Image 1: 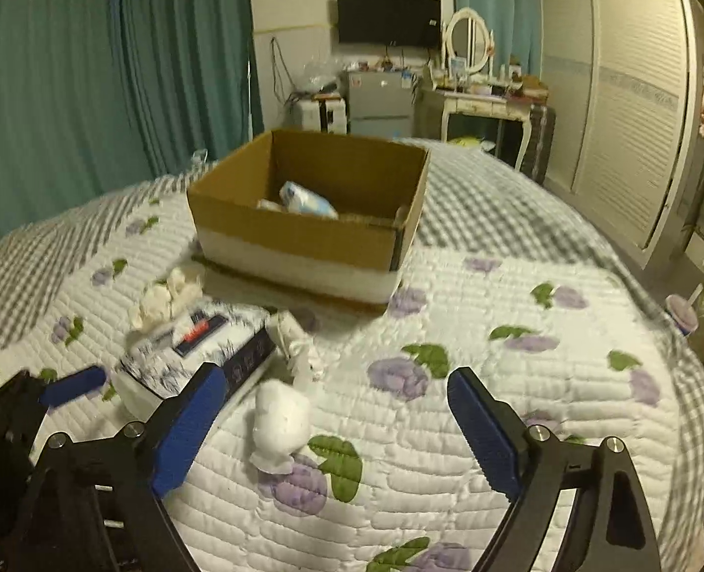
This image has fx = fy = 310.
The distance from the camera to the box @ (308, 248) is 25.7 centimeters.
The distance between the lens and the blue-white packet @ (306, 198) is 32.5 centimeters.
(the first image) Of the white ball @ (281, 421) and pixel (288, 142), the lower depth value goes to the white ball @ (281, 421).
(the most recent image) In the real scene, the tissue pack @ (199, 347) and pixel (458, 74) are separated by 228.3 centimeters, point to point.
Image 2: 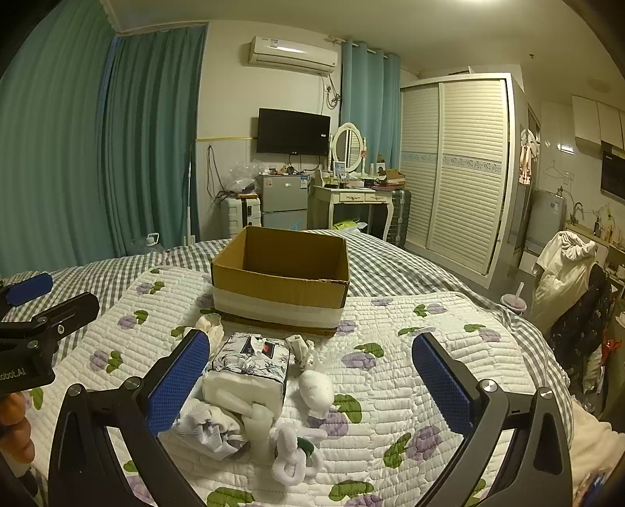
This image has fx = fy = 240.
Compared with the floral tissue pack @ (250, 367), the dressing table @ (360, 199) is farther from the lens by 198.4 centimeters.
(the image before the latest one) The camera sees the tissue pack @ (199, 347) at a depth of 18.3 centimeters.
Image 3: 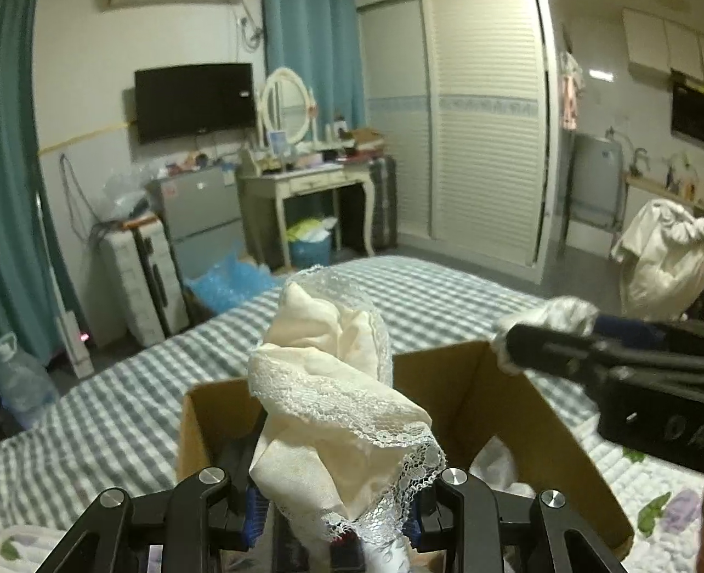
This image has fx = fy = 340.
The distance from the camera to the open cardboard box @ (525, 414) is 19.7 centimeters.
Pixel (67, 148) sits 114.3 centimeters from the camera.
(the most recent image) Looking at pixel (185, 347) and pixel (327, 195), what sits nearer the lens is pixel (185, 347).
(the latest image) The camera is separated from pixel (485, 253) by 220.8 centimeters.
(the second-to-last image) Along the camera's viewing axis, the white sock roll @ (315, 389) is 23.1 centimeters out.
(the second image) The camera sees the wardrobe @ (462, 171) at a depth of 192.6 centimeters.
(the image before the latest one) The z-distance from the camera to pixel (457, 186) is 202.2 centimeters.
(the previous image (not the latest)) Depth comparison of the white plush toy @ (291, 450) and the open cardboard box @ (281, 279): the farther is the open cardboard box.
